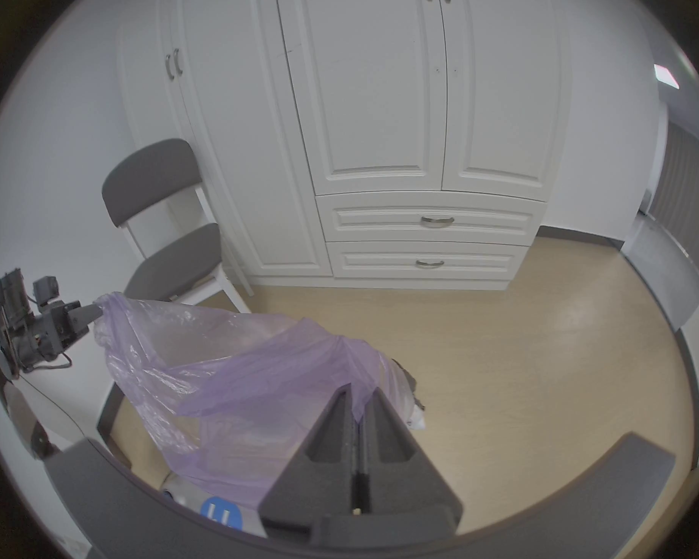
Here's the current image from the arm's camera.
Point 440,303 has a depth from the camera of 78 centimeters.
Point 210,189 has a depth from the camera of 64 centimeters.
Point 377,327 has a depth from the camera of 74 centimeters.
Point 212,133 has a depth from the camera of 48 centimeters.
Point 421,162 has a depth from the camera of 49 centimeters.
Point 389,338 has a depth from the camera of 70 centimeters.
